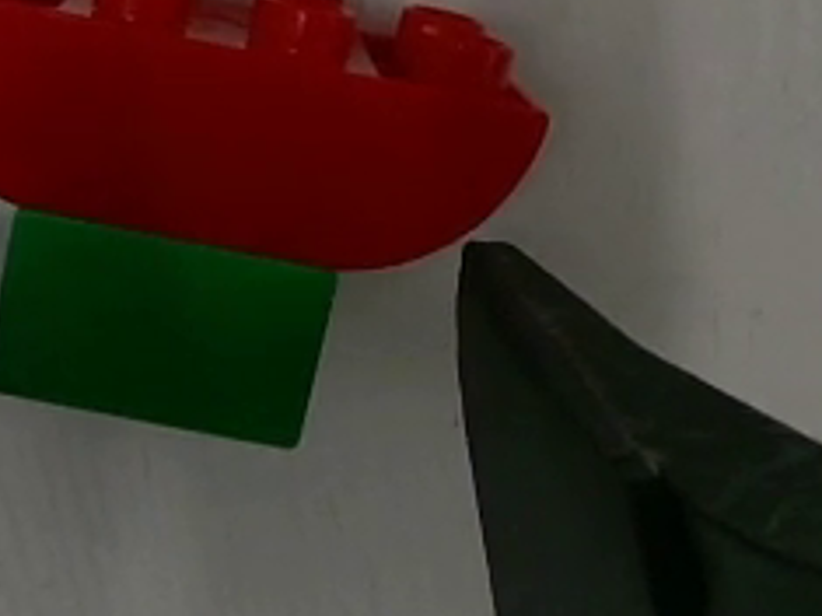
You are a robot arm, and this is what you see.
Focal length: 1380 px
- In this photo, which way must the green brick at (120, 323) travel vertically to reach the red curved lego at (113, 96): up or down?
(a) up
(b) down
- (a)
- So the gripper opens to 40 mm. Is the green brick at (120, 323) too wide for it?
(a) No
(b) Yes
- (a)
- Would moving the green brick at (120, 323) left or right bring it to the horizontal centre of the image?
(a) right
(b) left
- (a)
